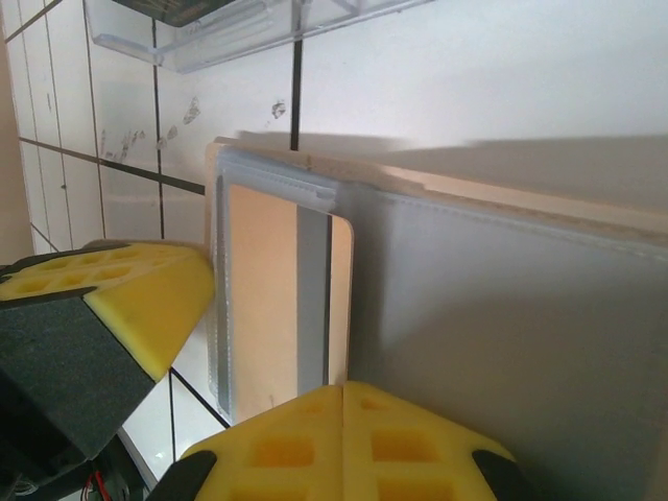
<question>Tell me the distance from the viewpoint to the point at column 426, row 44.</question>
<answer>8.3 cm</answer>
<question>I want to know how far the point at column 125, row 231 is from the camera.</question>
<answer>24.1 cm</answer>
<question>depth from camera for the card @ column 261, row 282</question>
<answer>11.5 cm</answer>
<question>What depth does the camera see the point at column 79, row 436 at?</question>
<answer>12.7 cm</answer>
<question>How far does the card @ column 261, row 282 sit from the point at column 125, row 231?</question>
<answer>16.3 cm</answer>
